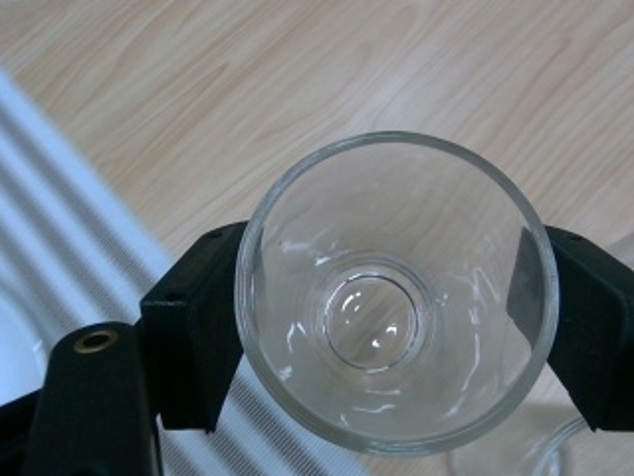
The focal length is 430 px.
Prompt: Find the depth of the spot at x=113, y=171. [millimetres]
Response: 273 mm

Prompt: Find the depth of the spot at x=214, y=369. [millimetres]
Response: 80 mm

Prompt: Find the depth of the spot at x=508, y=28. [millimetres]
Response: 271 mm

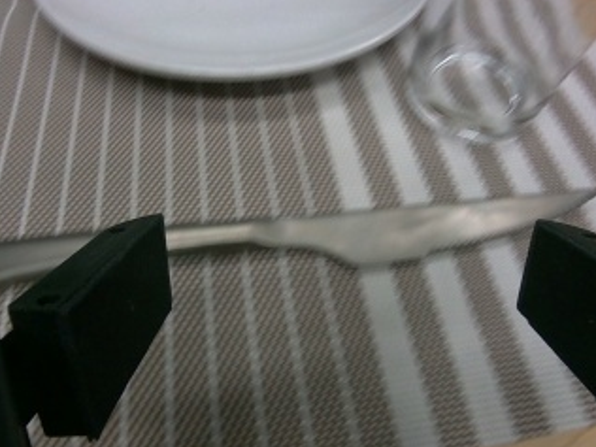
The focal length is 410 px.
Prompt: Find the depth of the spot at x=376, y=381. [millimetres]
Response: 121 mm

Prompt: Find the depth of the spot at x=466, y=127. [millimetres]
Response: 164 mm

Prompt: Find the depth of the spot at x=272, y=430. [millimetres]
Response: 114 mm

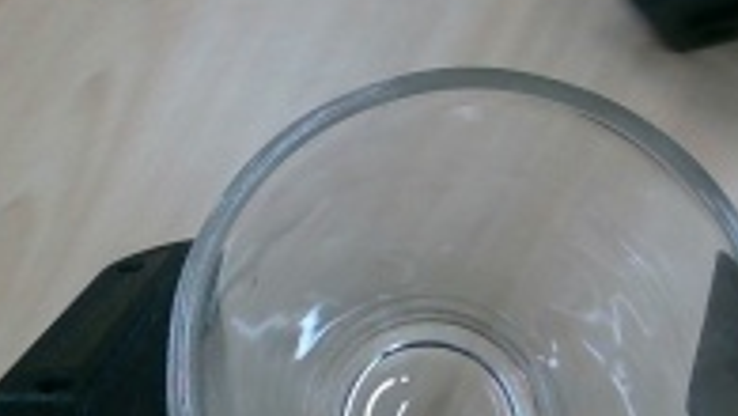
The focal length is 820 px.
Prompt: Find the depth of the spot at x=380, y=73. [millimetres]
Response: 272 mm

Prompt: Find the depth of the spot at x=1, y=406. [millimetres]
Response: 69 mm

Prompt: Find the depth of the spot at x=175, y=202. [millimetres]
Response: 260 mm

